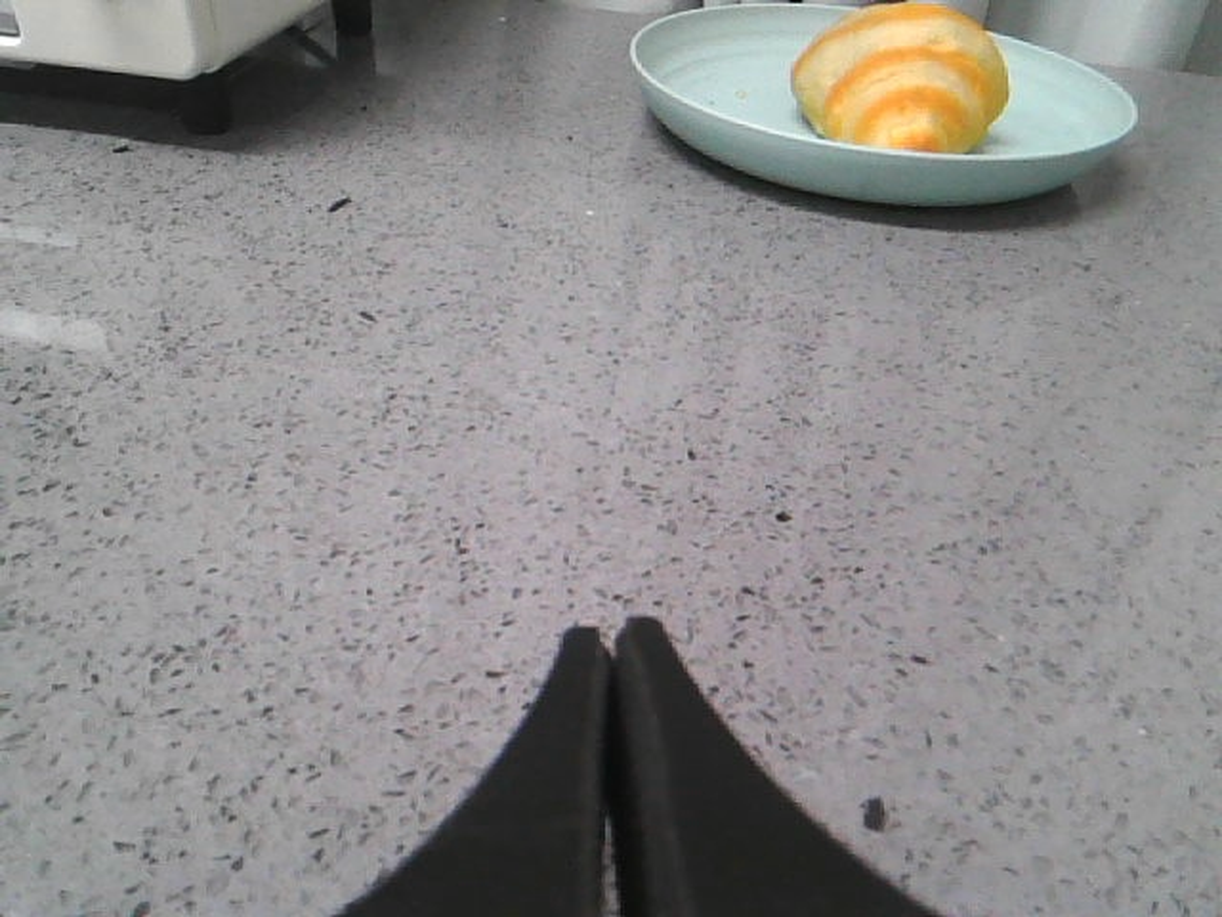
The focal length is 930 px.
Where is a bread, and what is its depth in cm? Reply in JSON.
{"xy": [902, 75], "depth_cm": 34.6}
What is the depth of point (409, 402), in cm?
22.9
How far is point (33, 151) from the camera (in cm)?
32.8
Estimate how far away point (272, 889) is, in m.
0.14
